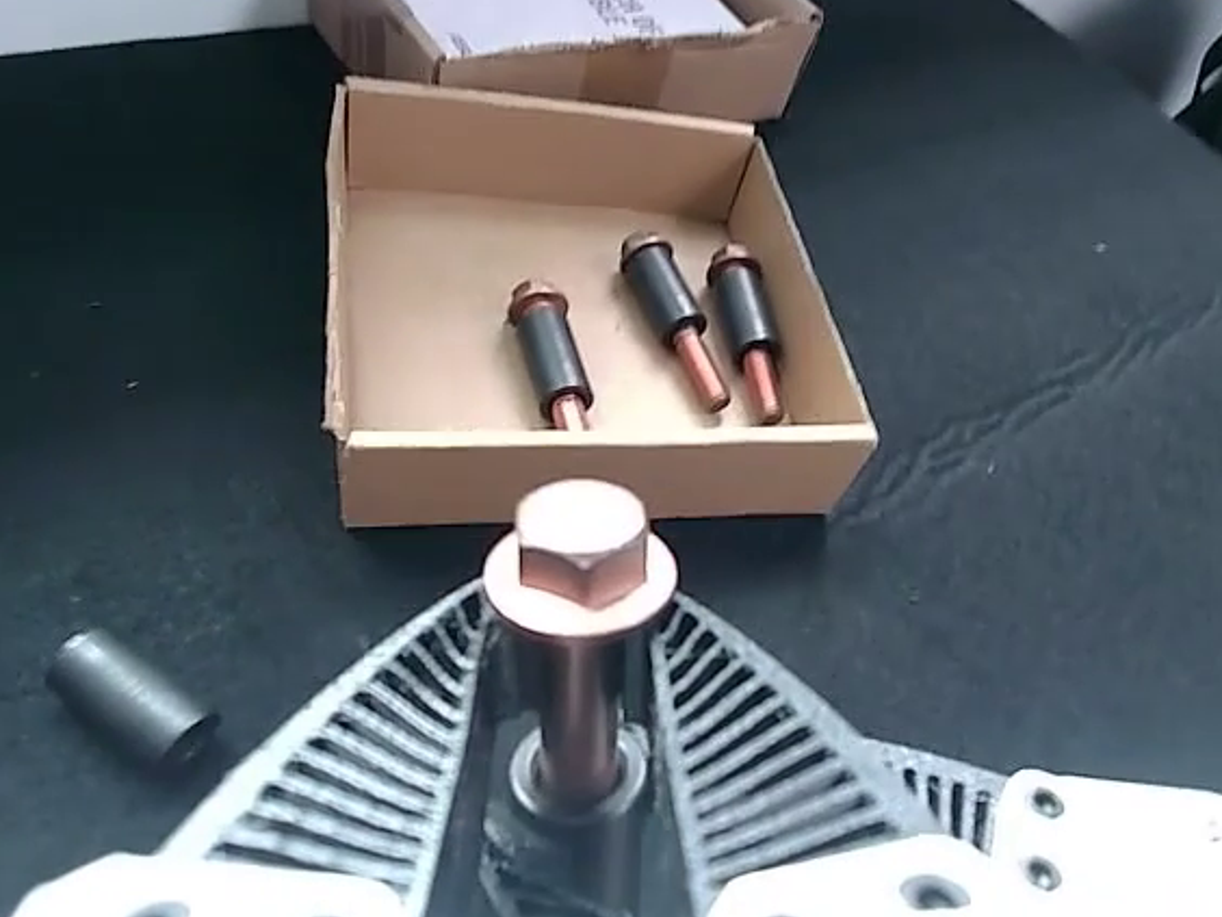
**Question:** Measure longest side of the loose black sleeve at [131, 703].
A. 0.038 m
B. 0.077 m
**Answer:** A.

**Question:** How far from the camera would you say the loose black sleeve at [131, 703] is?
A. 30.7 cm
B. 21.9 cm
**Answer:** B.

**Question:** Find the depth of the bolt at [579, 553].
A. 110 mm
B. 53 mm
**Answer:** A.

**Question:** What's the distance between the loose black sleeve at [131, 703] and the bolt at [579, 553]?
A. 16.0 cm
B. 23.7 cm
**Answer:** A.

